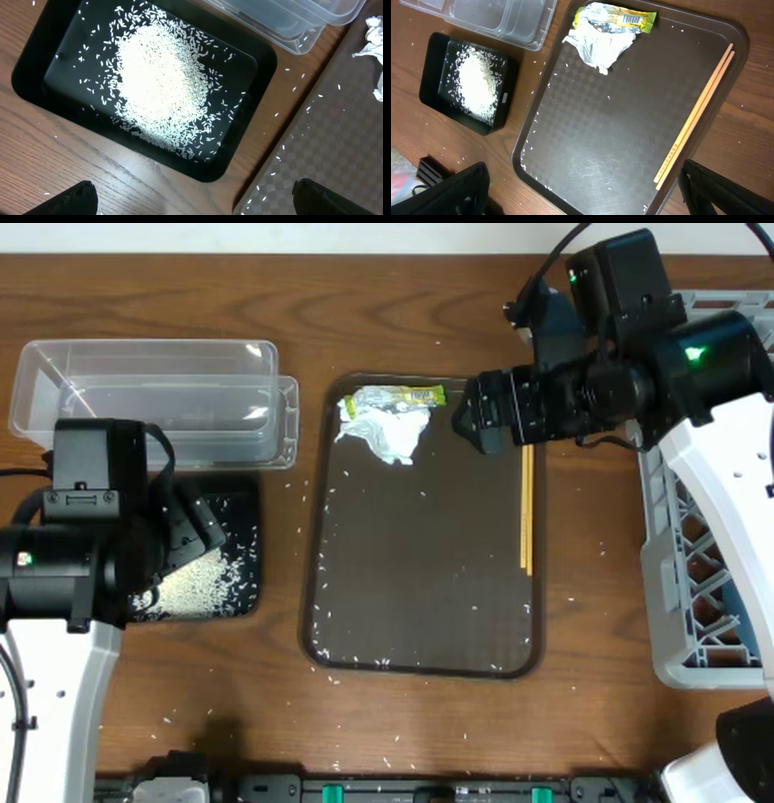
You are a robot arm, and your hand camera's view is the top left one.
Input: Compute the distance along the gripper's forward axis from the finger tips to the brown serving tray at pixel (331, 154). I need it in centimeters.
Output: 19.1 cm along the approach axis.
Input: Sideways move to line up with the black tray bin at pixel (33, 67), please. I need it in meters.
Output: It comes to 0.192 m left.
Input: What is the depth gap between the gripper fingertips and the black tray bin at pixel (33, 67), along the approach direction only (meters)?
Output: 0.192 m from the fingertips.
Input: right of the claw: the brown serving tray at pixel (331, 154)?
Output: yes
